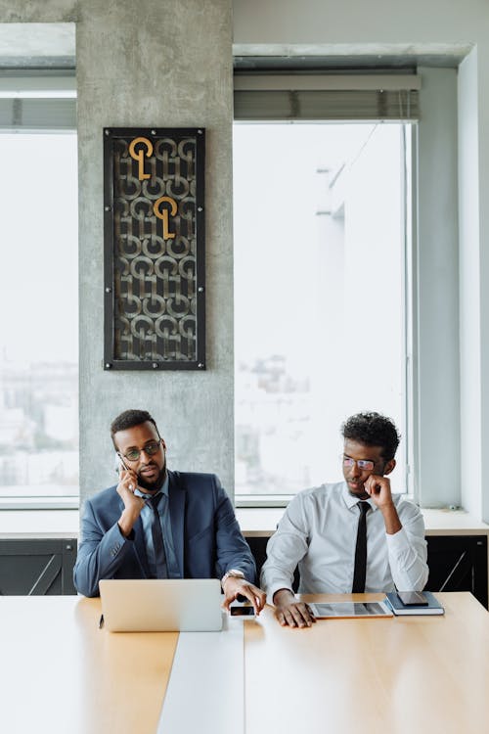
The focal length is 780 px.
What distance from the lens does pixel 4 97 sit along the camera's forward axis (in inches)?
161

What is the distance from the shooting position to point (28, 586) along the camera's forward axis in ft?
12.0

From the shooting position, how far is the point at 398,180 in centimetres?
432

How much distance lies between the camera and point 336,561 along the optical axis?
9.82ft

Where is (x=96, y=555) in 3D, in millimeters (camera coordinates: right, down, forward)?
(-515, 655, 2725)

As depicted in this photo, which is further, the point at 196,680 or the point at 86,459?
the point at 86,459

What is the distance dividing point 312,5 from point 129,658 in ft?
10.1

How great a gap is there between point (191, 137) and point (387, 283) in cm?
161

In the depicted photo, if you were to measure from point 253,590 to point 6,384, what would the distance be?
7.60 ft

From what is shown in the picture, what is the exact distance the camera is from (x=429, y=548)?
363 cm

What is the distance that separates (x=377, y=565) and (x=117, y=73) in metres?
2.41

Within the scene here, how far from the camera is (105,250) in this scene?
11.7ft

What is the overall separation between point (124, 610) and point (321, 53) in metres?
2.86

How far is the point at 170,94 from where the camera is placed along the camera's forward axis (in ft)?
11.7

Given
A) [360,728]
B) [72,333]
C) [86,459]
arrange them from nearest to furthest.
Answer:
[360,728] → [86,459] → [72,333]

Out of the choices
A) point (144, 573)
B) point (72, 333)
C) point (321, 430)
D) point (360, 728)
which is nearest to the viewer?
point (360, 728)

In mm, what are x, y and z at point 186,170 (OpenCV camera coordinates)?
(-266, -898, 3586)

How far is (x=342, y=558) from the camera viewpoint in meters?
2.99

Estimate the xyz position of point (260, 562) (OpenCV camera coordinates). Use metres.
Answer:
(0.08, 0.91, 3.65)

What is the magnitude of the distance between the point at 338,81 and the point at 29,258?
1911mm

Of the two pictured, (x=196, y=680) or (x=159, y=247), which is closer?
(x=196, y=680)

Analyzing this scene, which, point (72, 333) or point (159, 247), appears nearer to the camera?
point (159, 247)

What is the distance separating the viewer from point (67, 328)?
14.1ft
